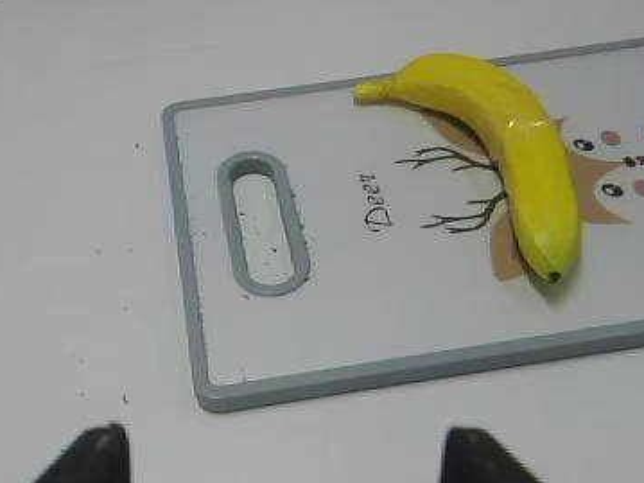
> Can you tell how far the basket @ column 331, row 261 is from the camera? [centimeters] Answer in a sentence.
I can't find the basket in this picture.
> Estimate the camera's range to the slot handle. [centimeters] Answer in a sentence.
The slot handle lies at roughly 50.1 cm from the camera.
> So how far away from us is the cutting board @ column 208, row 288 in this picture? [centimeters] Answer in a sentence.
In this image, the depth of the cutting board @ column 208, row 288 is roughly 46.4 cm.
